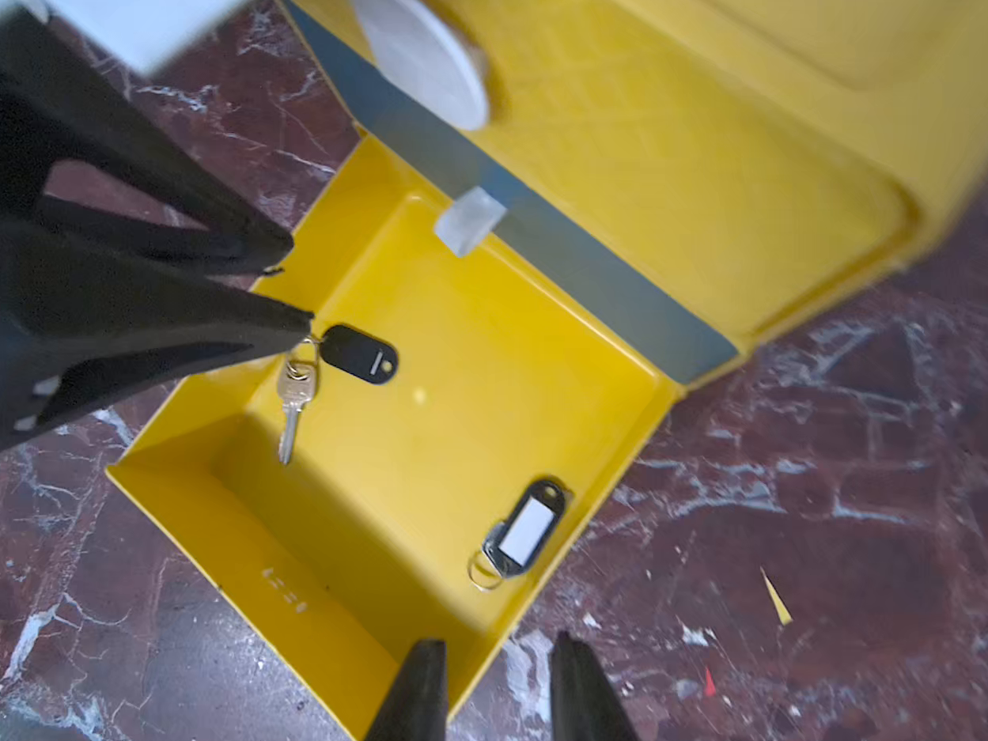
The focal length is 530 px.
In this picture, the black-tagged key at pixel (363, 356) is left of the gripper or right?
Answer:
left
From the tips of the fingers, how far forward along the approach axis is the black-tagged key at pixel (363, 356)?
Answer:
0.208 m.
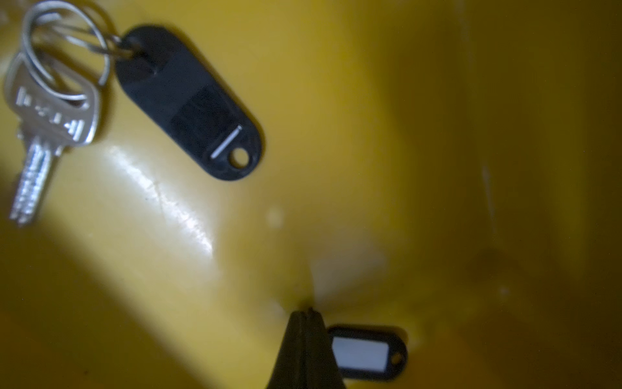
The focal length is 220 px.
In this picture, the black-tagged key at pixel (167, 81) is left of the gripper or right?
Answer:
left
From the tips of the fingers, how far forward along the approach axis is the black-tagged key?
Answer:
0.009 m.
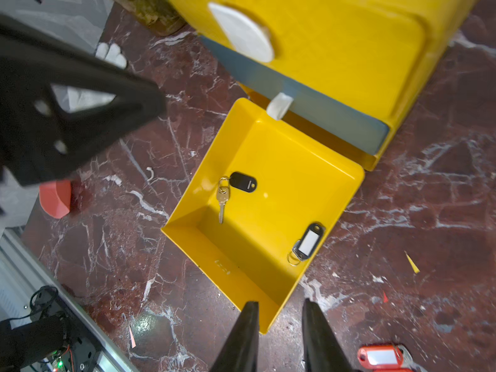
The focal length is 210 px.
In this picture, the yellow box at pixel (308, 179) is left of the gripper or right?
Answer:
right
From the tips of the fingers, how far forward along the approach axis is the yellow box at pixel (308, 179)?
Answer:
0.206 m.
